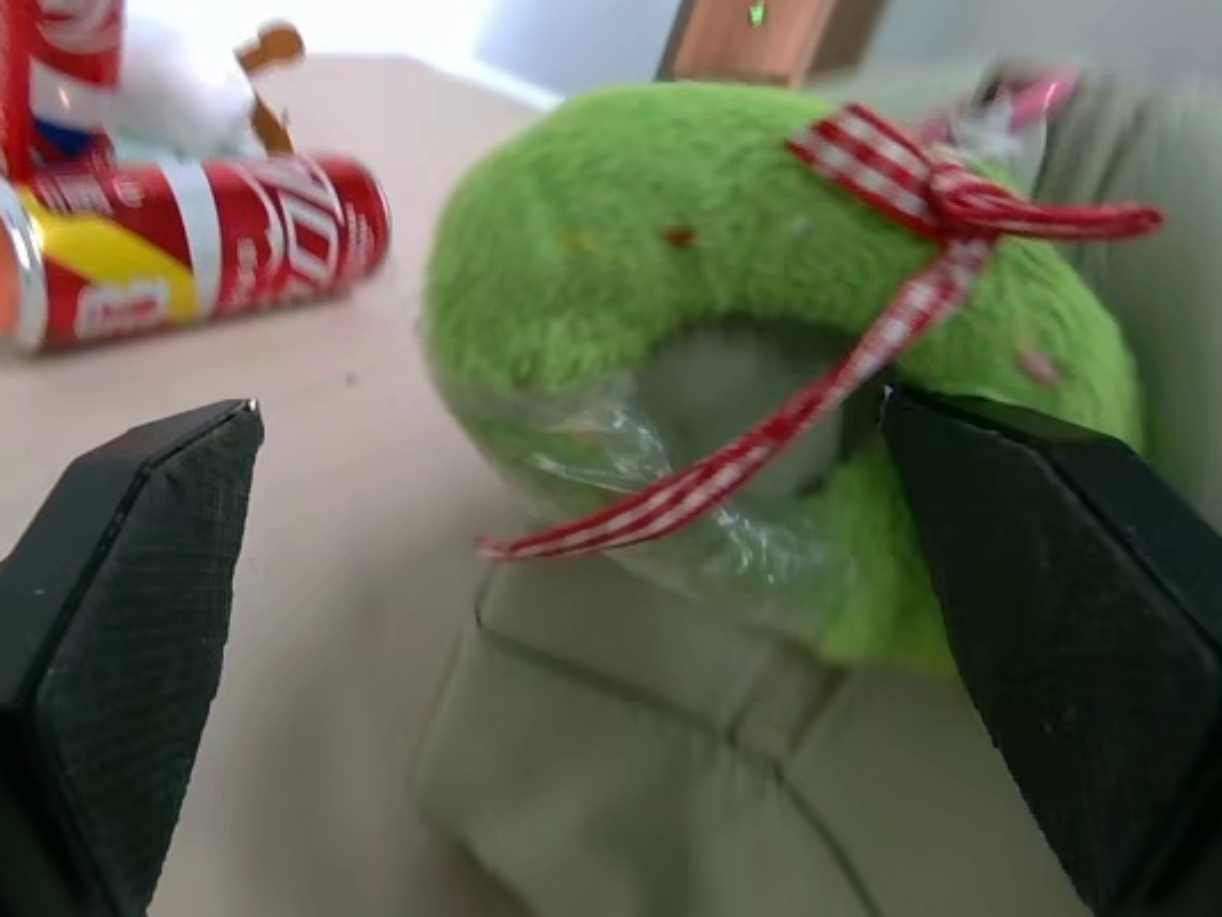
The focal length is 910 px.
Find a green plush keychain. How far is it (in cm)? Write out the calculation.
Location: (657, 215)
Edges: (708, 600), (859, 109)
Apparent size = sqrt((859 - 708)^2 + (600 - 109)^2) = 514 px
Physical size ≈ 5.6 cm
Depth = focal length * physical size / apparent size = 910 * 5.6 / 514 = 9.9 cm
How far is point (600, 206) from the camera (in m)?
0.099
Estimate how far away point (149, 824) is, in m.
0.069
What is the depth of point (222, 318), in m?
0.349
